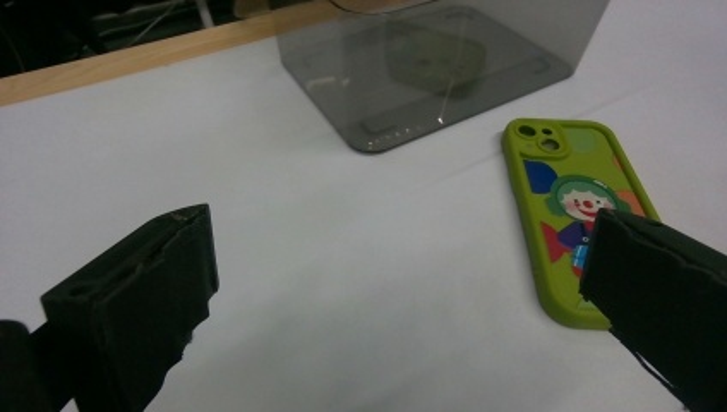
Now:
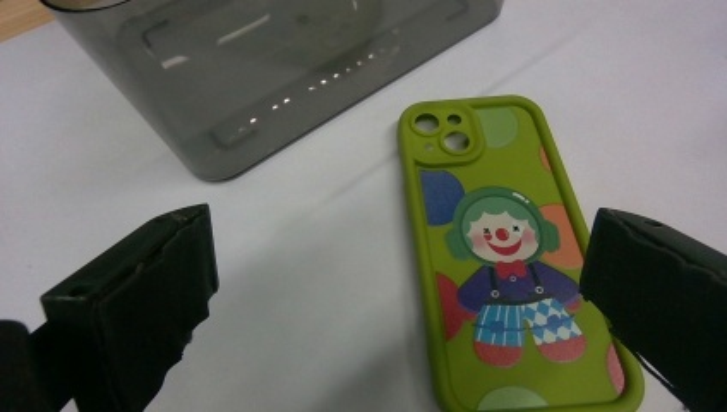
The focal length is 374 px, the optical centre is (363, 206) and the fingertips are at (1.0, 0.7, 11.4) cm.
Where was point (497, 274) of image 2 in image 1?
[585, 227]
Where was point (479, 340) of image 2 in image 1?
[575, 266]
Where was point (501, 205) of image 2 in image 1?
[585, 186]
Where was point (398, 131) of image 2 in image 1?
[502, 137]
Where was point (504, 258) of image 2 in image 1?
[590, 218]
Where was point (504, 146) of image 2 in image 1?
[586, 152]
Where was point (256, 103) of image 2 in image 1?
[394, 109]
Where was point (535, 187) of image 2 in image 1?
[611, 179]
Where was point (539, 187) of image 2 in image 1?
[614, 179]
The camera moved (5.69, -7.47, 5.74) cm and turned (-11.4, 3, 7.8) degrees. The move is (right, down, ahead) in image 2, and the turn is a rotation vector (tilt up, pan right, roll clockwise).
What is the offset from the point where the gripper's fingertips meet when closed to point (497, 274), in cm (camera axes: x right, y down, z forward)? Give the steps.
In image 1: (585, 227)
Lens distortion: small
Corrected for the turn = (585, 227) rotated by (11.4, -3, -7.8) degrees = (558, 124)
Disparity in y = 124 - 274 = -150 px
Pixels from centre = 124 - 206 = -82 px
Depth = (focal length * move down - pixels from centre * move ahead) / disparity = (374 * (-7.47) - (-82) * 5.74) / (-150) = (-2793.78 - (-470.68)) / (-150) = -2323.1 / (-150) = 15.5 cm
Right of the camera = (x - centre x) * depth / focal length = (497 - 363) * 15.5 / 374 = 5.6 cm
Down from the camera = (y - centre y) * depth / focal length = (274 - 206) * 15.5 / 374 = 2.8 cm
Offset = (right, down, depth) - fingertips = (5.6, 2.8, 15.5) - (1.0, 0.7, 11.4) = (4.6, 2.1, 4.1) cm
Between the fingers? no
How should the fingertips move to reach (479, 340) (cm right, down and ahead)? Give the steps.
In image 1: (575, 266)
Lens distortion: small
Corrected for the turn = (575, 266) rotated by (11.4, -3, -7.8) degrees = (550, 164)
Disparity in y = 164 - 340 = -176 px
Pixels from centre = 164 - 206 = -42 px
Depth = (focal length * move down - pixels from centre * move ahead) / disparity = (374 * (-7.47) - (-42) * 5.74) / (-176) = (-2793.78 - (-241.08)) / (-176) = -2552.7 / (-176) = 14.5 cm
Right of the camera = (x - centre x) * depth / focal length = (479 - 363) * 14.5 / 374 = 4.5 cm
Down from the camera = (y - centre y) * depth / focal length = (340 - 206) * 14.5 / 374 = 5.2 cm
Offset = (right, down, depth) - fingertips = (4.5, 5.2, 14.5) - (1.0, 0.7, 11.4) = (3.5, 4.5, 3.1) cm
Between the fingers? no
